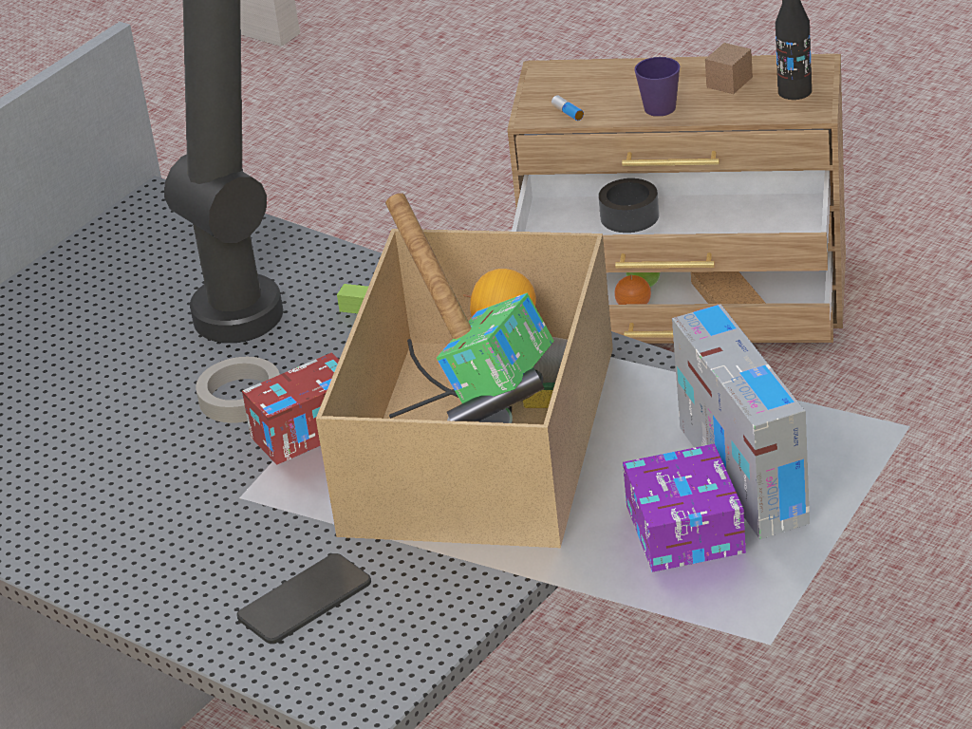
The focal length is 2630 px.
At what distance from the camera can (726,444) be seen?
2933 millimetres

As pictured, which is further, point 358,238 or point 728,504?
point 358,238

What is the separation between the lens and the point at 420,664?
280.5 cm

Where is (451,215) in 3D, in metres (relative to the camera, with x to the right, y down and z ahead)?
(-0.069, -0.296, 5.233)

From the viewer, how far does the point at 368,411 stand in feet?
10.15

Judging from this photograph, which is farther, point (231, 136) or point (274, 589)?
point (231, 136)

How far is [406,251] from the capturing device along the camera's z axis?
320.0 centimetres

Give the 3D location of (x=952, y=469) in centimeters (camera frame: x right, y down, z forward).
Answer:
(78.8, 17.7, 443.2)

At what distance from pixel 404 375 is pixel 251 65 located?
2.71 meters

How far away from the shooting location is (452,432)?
2868 millimetres

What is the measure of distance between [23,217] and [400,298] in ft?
1.93

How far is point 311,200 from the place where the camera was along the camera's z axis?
17.494 feet

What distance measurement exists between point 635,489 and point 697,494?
6.9 centimetres

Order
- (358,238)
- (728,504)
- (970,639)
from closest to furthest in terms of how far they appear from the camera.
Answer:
(728,504) → (970,639) → (358,238)

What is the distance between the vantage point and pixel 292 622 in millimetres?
2869

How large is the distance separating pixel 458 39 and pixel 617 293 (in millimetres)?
1292

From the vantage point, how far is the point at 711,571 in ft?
9.44
